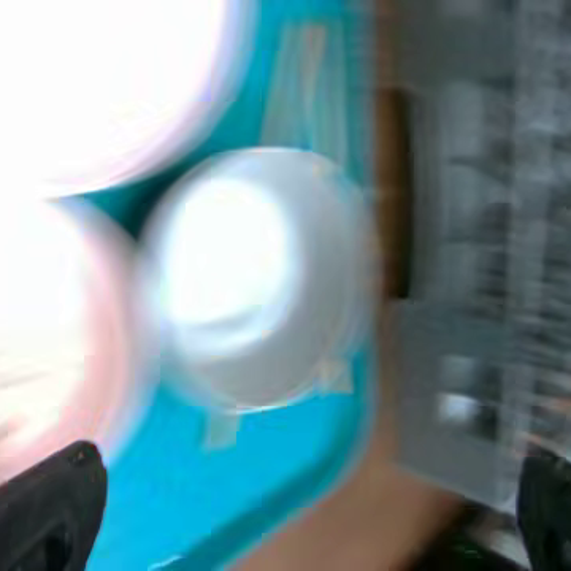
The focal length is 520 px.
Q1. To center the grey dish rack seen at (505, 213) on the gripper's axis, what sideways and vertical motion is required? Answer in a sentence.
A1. The alignment correction needed for the grey dish rack seen at (505, 213) in the end effector's frame is 12.5 cm right and 3.2 cm down.

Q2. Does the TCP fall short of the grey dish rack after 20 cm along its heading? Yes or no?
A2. yes

